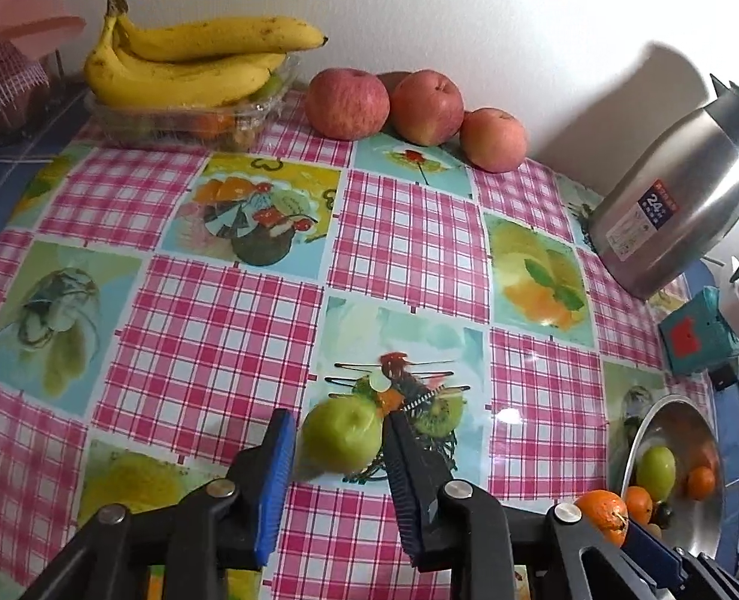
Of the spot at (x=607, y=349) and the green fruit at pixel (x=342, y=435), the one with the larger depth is the spot at (x=607, y=349).
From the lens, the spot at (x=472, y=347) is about 252 mm away.
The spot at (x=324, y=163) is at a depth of 306 mm.
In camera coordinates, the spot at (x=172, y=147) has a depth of 276 mm.
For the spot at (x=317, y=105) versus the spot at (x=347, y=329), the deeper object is the spot at (x=317, y=105).
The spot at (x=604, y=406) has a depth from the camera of 260 mm.
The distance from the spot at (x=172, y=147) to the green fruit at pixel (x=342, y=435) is 285 mm.
